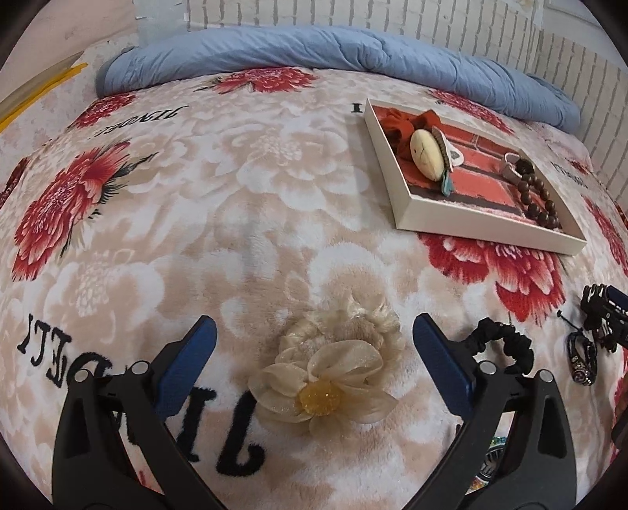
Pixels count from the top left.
(1) Depth to the point at <368, 88>, please.
A: 37.2 inches B: 172.0 inches C: 17.3 inches D: 80.0 inches
Solution: C
(2) Which is farther away in this picture, the point at <140, 84> or the point at <459, 397>?
A: the point at <459, 397> B: the point at <140, 84>
Solution: B
(3) how about the point at <476, 299>, is it farther than 3 inches from the camera
A: Yes B: No
Solution: A
(4) From this vantage point, how far off is the point at <127, 321>?
A: 7.6 inches B: 4.9 inches
Solution: B
(5) The point at <200, 287> is how far from the point at <127, 321>?
A: 2.4 inches B: 1.1 inches C: 11.1 inches D: 5.2 inches
Solution: A
